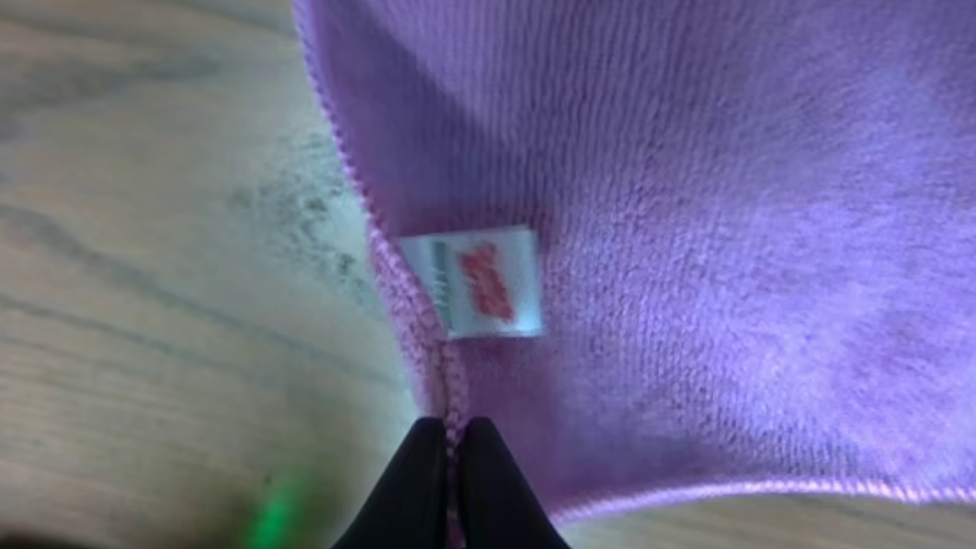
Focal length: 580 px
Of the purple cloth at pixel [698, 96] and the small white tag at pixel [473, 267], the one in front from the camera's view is the purple cloth.
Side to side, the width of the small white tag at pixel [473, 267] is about 2.4 cm.
